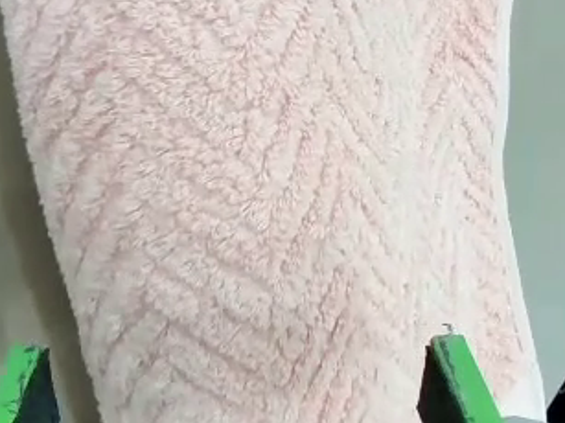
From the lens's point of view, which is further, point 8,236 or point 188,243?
point 8,236

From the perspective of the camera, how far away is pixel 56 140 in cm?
12.2

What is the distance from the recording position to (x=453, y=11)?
0.715 feet

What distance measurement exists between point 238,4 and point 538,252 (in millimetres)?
396

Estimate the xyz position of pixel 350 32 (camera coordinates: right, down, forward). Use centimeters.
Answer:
(1.6, -4.1, 15.0)

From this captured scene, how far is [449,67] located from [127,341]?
14.5 cm

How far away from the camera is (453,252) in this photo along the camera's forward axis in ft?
0.728

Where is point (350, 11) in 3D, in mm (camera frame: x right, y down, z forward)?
(16, -46, 149)

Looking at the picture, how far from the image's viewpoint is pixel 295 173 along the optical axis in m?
0.143

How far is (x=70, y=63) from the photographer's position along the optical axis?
11.8 cm

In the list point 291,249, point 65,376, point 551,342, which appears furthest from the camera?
point 551,342

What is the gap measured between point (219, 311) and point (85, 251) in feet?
0.102

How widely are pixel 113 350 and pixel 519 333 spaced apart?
0.592 ft

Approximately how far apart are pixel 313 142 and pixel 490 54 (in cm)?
11.7

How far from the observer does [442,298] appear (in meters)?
0.213

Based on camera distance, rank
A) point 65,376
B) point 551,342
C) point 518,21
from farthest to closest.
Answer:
1. point 551,342
2. point 518,21
3. point 65,376

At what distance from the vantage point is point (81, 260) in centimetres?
13.0

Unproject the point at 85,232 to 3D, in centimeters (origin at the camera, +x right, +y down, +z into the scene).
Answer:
(-3.9, 0.4, 12.8)

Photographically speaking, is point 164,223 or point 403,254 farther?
point 403,254

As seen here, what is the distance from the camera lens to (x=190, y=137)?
0.423 ft

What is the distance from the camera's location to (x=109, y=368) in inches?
5.56

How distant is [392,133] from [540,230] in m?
0.329

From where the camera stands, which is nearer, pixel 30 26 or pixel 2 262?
pixel 30 26
